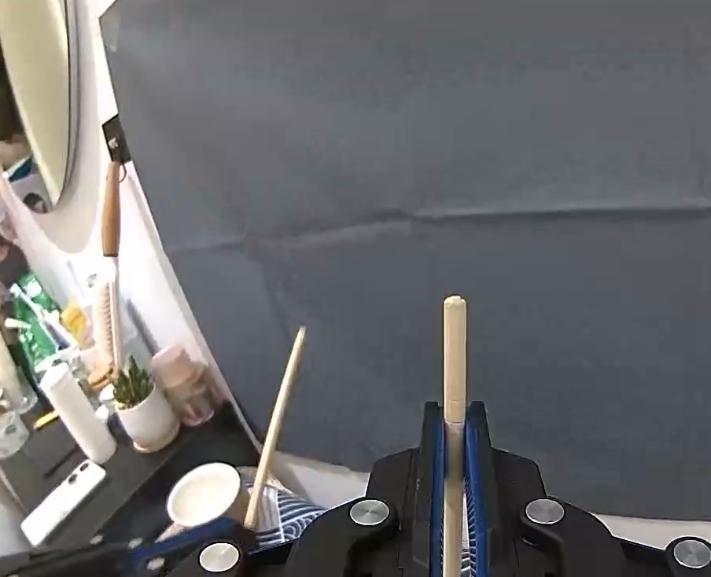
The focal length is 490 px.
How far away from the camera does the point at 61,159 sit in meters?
0.62

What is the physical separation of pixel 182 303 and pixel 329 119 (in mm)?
380

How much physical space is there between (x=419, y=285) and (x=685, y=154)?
0.22 meters

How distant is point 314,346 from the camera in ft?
1.60

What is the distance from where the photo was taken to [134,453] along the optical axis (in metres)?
0.63

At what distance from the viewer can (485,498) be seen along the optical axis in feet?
0.26

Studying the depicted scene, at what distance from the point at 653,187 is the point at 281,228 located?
12.14 inches

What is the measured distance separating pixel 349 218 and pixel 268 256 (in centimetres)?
11.7

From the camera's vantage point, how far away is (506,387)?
0.37 metres

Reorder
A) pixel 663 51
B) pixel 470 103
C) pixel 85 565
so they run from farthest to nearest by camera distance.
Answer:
pixel 470 103
pixel 663 51
pixel 85 565

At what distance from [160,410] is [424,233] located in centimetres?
46.9

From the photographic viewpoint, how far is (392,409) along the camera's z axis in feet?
1.53

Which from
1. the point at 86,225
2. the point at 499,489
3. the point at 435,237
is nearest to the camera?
the point at 499,489

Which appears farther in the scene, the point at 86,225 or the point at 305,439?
the point at 86,225

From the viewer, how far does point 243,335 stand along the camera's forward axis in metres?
0.56

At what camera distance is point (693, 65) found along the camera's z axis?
0.19 m

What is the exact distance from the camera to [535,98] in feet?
0.85

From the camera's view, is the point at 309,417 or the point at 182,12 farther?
the point at 309,417

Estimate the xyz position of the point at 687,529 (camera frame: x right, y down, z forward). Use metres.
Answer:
(0.300, 0.229, 0.332)

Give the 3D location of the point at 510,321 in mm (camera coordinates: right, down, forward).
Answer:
(113, 24, 340)

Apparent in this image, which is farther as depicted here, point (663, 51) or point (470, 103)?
point (470, 103)

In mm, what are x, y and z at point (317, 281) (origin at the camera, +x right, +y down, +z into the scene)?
(-35, -6, 441)

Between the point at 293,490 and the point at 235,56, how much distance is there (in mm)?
601
